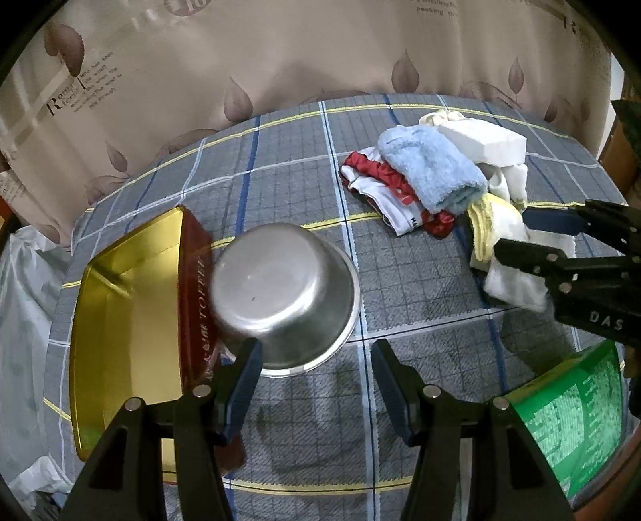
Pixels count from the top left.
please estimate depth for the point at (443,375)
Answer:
143 millimetres
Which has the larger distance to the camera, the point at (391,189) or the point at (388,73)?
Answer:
the point at (388,73)
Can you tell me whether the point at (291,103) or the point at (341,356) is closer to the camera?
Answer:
the point at (341,356)
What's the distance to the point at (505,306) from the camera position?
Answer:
155 millimetres
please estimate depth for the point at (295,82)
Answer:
296 millimetres
